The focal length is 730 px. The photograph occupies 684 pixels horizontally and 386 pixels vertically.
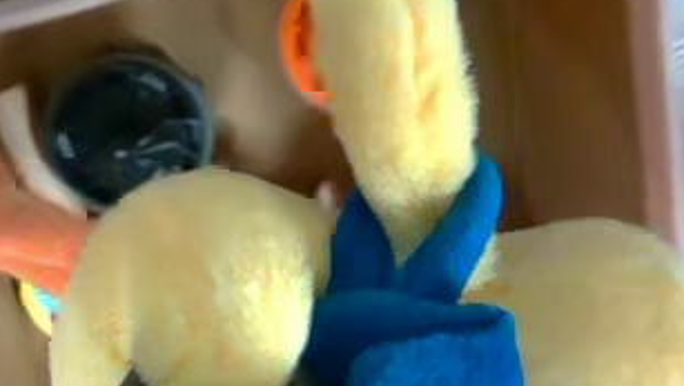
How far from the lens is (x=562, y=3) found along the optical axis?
0.236 meters

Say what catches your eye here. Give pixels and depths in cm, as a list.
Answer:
- yellow plush toy (210, 271): 8.8 cm
- blue scarf (431, 360): 9.6 cm

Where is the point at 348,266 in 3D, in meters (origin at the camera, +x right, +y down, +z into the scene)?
(0.001, 0.010, 0.106)

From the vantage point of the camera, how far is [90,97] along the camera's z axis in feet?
0.709

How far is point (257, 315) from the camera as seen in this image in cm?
8.7

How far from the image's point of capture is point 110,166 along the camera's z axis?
8.72 inches

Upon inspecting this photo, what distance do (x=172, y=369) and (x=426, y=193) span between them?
0.045m

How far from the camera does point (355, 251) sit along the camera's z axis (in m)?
0.107

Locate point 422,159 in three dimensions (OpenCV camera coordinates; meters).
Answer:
(0.011, -0.005, 0.107)

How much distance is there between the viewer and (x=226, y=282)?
0.287ft

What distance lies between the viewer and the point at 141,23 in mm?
225

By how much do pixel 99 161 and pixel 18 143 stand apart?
3.5 centimetres

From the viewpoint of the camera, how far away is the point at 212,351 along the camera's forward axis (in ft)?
0.277
